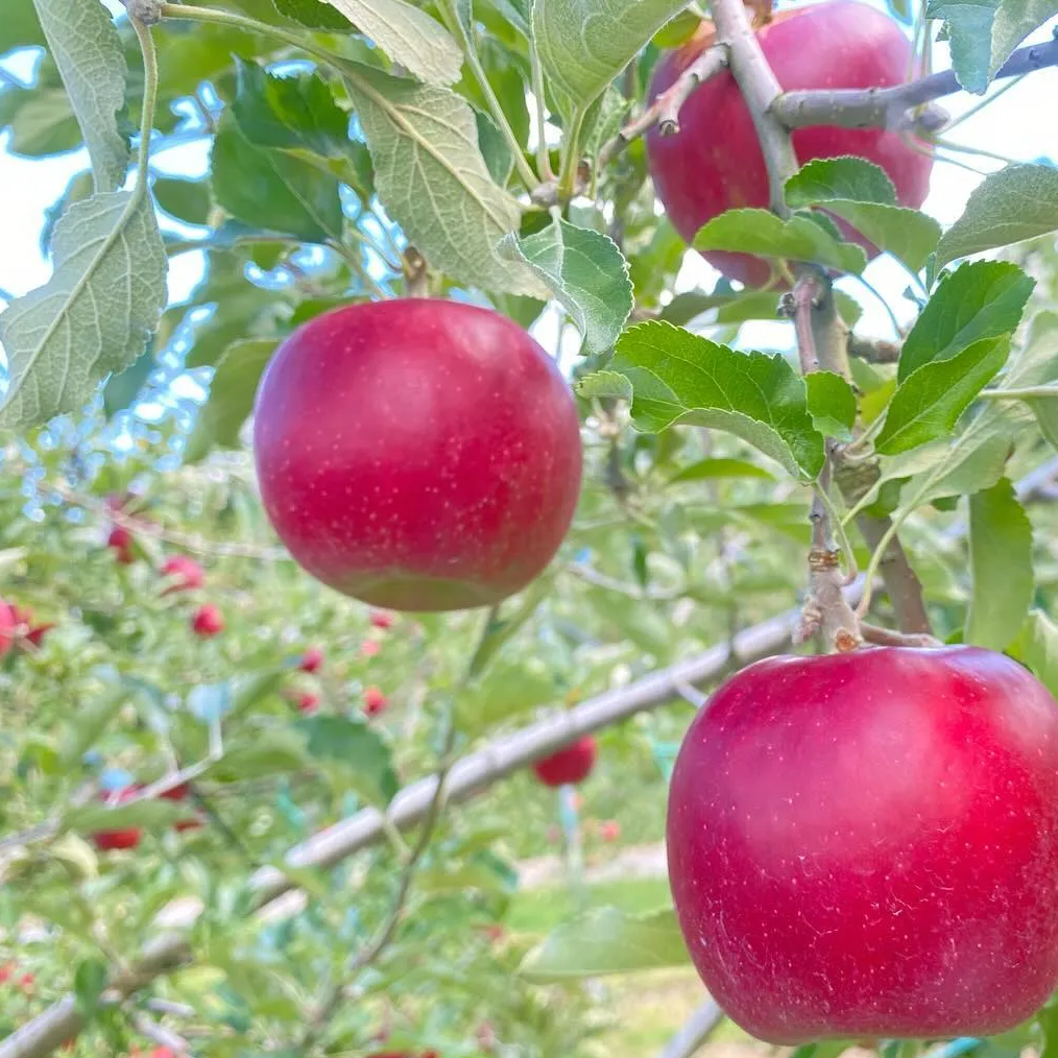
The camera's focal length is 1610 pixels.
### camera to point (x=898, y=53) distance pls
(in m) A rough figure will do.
0.47 m

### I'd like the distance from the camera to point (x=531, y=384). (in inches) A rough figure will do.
17 in

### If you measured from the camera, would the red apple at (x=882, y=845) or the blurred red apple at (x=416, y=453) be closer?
The red apple

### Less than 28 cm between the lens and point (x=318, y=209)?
No

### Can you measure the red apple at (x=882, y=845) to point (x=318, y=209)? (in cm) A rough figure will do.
24 cm

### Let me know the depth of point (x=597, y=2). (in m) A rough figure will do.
0.32 m

